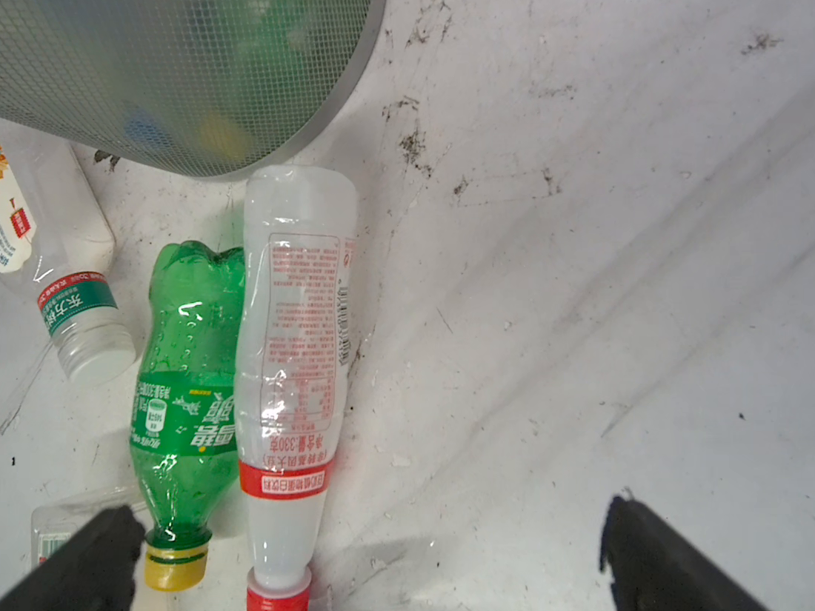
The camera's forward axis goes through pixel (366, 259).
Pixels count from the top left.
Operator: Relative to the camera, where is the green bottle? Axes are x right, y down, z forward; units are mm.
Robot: (-89, 72, 244)
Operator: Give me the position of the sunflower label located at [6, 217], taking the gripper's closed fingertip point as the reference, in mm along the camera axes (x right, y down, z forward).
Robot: (-234, -69, 227)
